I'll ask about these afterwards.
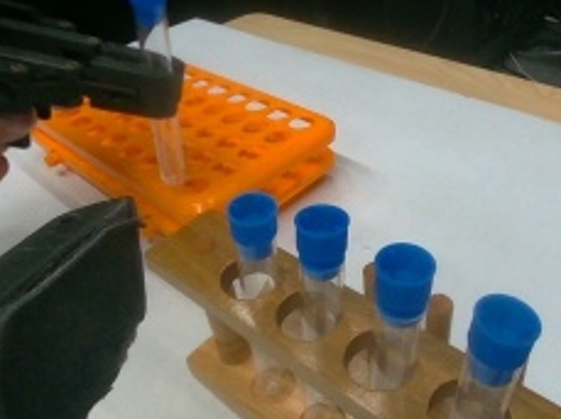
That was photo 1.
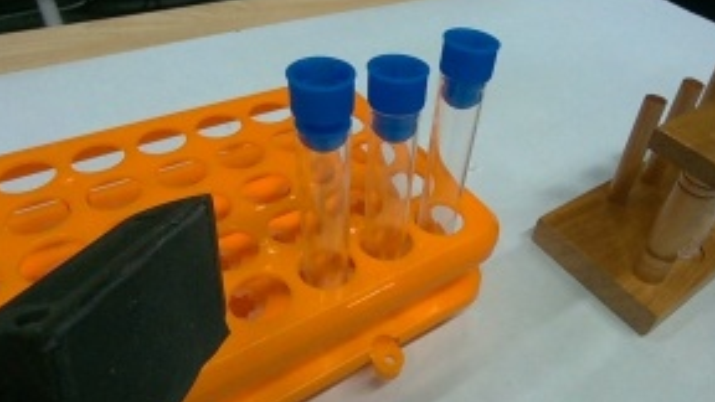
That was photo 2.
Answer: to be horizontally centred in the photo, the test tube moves left.
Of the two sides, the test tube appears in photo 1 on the right.
